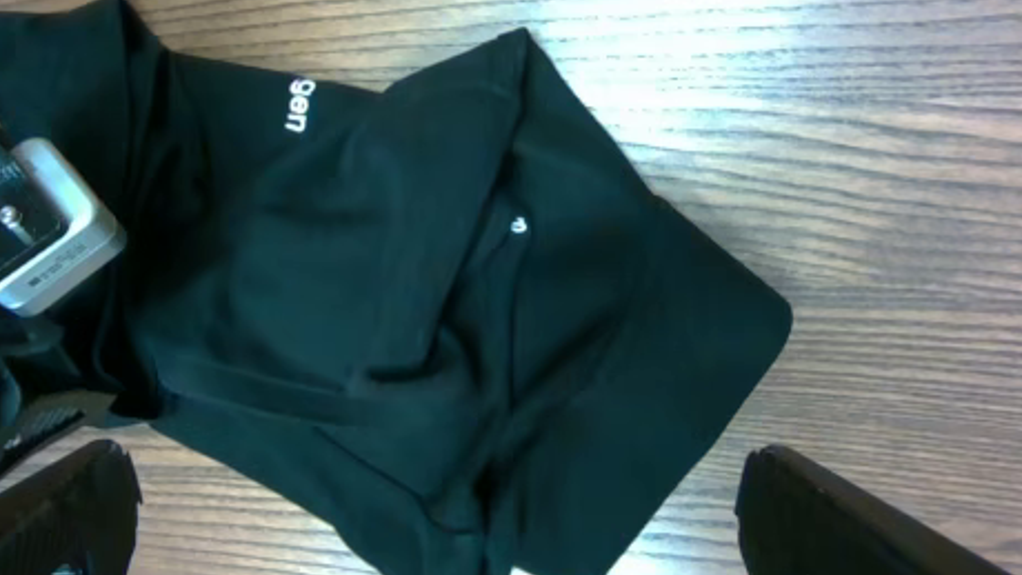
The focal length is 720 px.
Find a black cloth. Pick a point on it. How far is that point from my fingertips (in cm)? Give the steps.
Where the fingertips would meet: at (433, 483), depth ~ 9.5 cm
Black cloth: at (409, 311), depth ~ 28.9 cm
Ahead = object depth - fingertip depth = 28.9 - 9.5 = 19.4 cm
Right of the fingertips ~ -1.0 cm
Down from the fingertips ~ 0.3 cm
Distance = sqrt(ahead**2 + right**2 + down**2) = sqrt(19.4**2 + (-1.0)**2 + 0.3**2) = 19.4 cm
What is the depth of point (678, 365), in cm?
28.2
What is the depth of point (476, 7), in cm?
31.2
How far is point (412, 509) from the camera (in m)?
0.321
